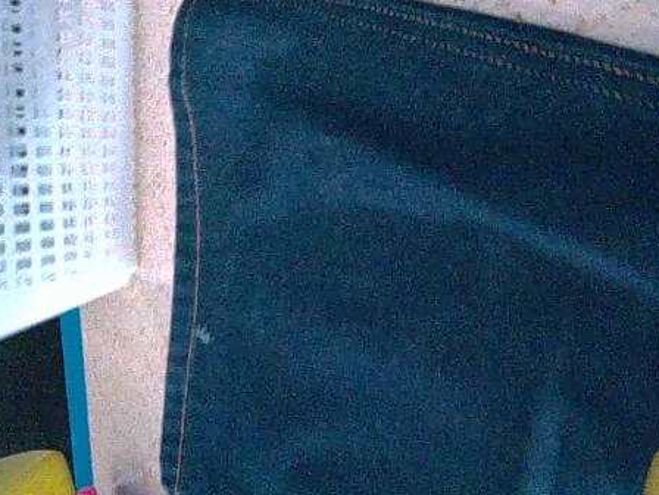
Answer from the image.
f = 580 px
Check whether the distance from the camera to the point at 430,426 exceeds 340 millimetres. No.
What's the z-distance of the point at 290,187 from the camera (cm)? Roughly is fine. The camera is 25 centimetres from the point at 290,187.
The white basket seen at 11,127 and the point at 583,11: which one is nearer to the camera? It's the point at 583,11.
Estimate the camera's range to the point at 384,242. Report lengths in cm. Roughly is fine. Its depth is about 21 centimetres.
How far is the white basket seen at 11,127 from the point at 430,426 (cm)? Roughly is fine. They're about 25 centimetres apart.
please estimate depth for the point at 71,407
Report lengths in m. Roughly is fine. It's 0.59 metres away.
